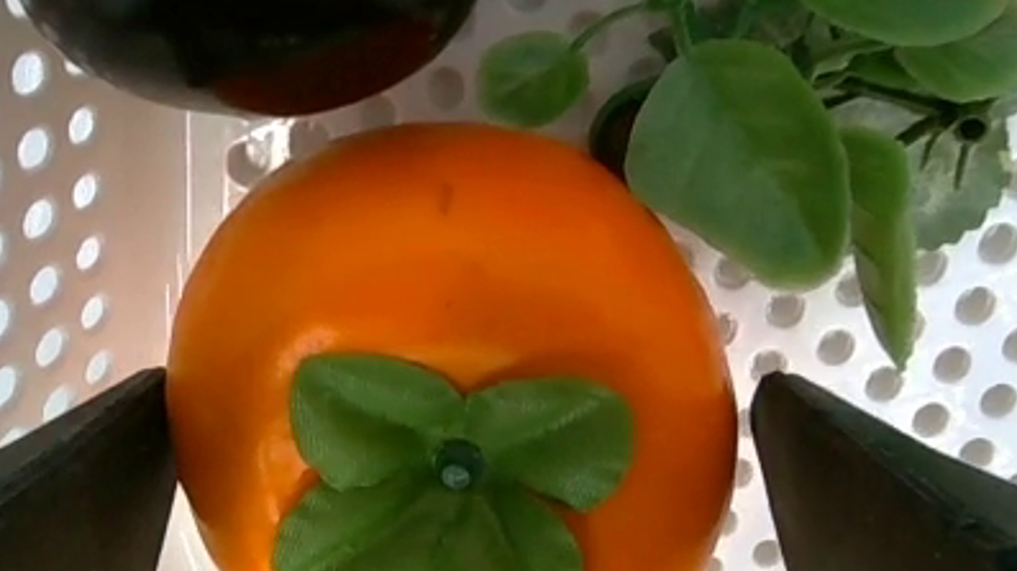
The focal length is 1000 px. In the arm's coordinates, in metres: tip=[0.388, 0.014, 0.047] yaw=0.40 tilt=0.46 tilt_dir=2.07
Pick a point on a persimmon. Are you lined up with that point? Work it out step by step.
Persimmon: pixel (464, 257)
Going straight down, the gripper lands at: (475, 402)
Gap right in the picture ≈ 0.000 m
Gap up in the picture ≈ 0.033 m
Picture right, in the arm's axes = (cos(yaw), sin(yaw)) = (cos(0.40), sin(0.40)) = (0.921, 0.389)
Picture up, in the arm's axes = (-sin(yaw), cos(yaw)) = (-0.389, 0.921)
Move = gap right × picture right + gap up × picture up = 0.000 × (0.921, 0.389) + 0.033 × (-0.389, 0.921) = (-0.013, 0.030) m
Goal = tip + move = (0.388, 0.014) + (-0.013, 0.030) = (0.375, 0.044) m
Length of the move = √((-0.013)² + 0.030²) = 0.033 m
Lined up (within 0.02 m)? 0.033 ≥ 0.02, so no
